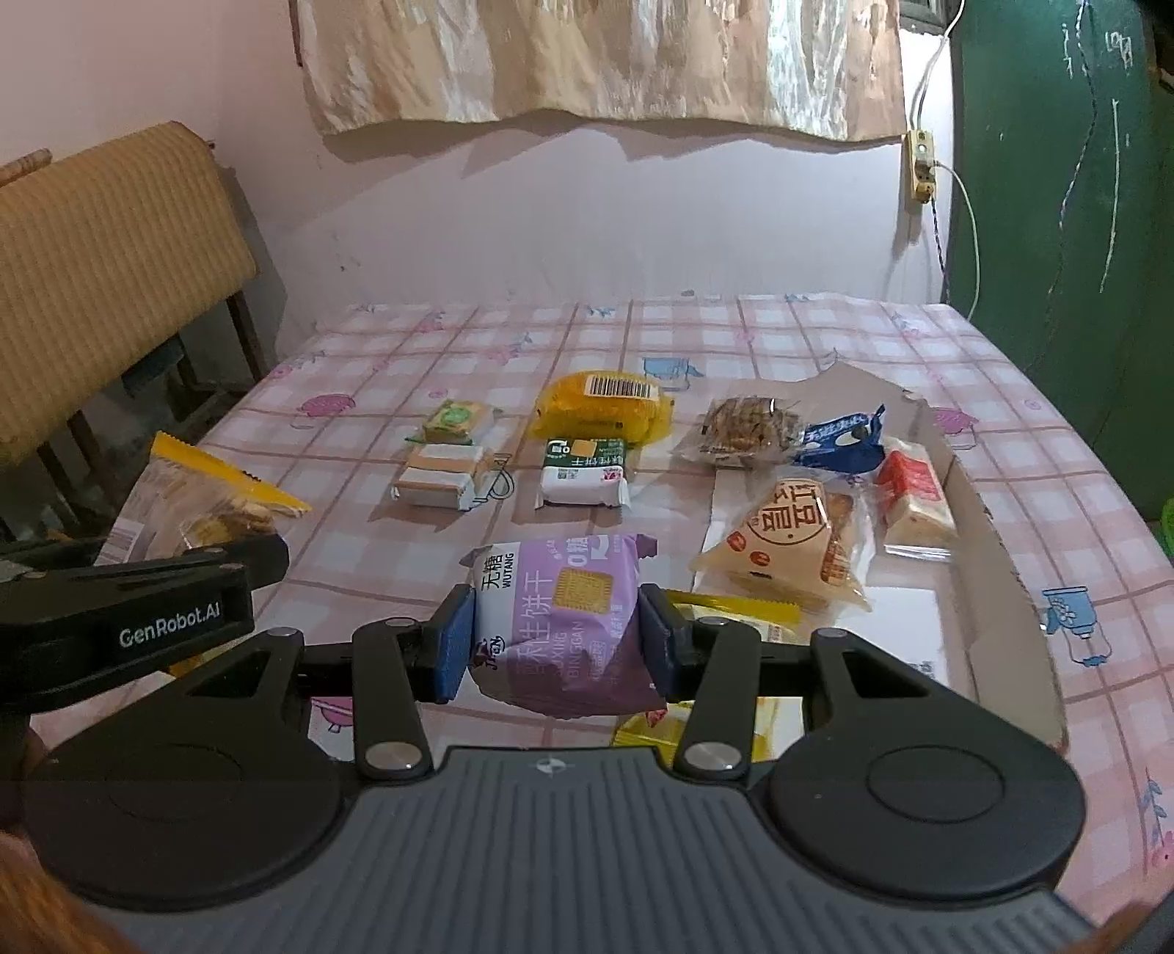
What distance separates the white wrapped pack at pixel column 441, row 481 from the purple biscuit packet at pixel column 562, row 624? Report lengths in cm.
24.0 cm
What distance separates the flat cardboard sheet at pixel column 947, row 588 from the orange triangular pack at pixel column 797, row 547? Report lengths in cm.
11.1 cm
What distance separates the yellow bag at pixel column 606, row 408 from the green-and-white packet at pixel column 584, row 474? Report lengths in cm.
5.3 cm
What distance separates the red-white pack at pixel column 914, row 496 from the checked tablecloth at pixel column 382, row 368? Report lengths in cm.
49.0 cm
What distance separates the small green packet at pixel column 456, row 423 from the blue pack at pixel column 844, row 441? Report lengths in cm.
27.5 cm
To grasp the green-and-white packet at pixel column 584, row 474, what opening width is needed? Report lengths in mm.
52 mm
